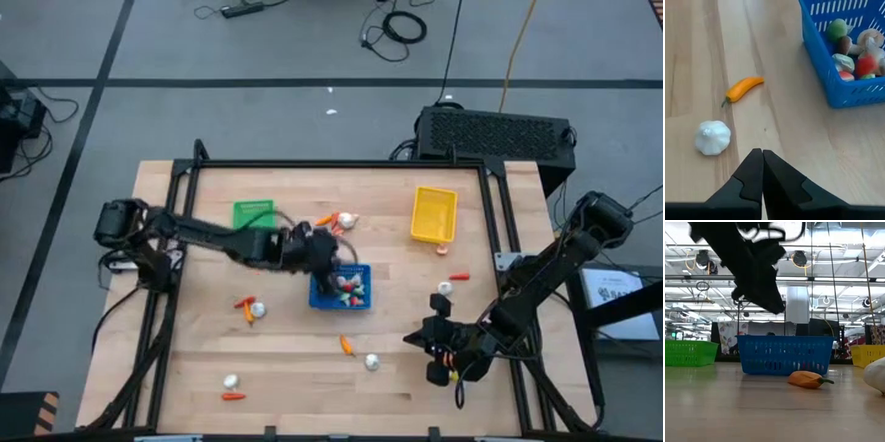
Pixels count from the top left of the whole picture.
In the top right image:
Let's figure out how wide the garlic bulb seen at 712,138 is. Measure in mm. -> 35 millimetres, roughly.
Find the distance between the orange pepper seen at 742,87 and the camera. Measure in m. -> Depth: 0.252 metres.
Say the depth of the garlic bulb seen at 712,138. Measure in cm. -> Somewhere near 20.5 centimetres.
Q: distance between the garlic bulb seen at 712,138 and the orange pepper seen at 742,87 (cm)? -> My estimate is 7.8 centimetres.
